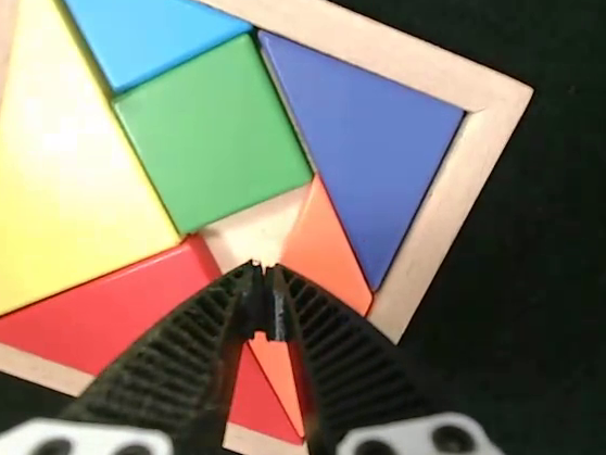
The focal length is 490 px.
Give me the depth of the green square near (211, 135). Give it in m.
The depth is 0.12 metres.
How far off is the dark blue triangle near (374, 144) from the light blue triangle near (135, 25) (m)?
Best guess: 0.06 metres.
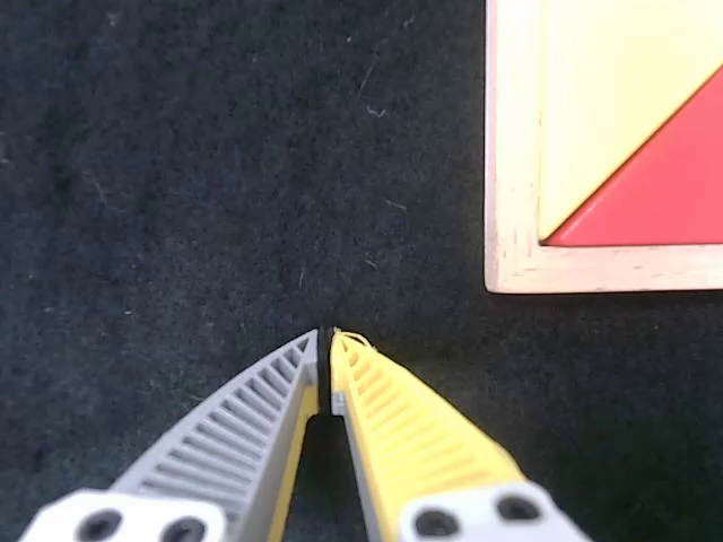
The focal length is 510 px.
Give me the depth of the yellow triangle near (609, 90). Give it in m.
The depth is 0.12 metres.
How far off is the wooden tray near (511, 182) from the yellow triangle near (609, 90) (m)?
Best guess: 0.03 metres.
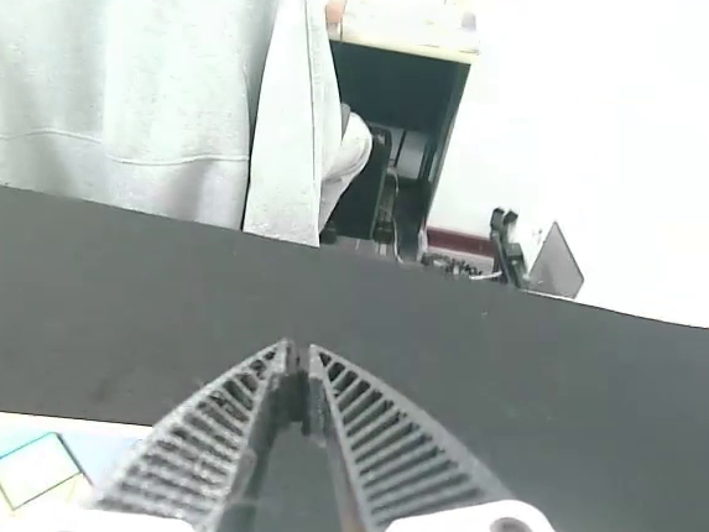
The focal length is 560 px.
Give me the depth of the surface at (691, 491). Give it in m.
The depth is 0.36 metres.
How far off is the surface at (546, 321) from the surface at (691, 491) (m)?
Best guess: 0.15 metres.
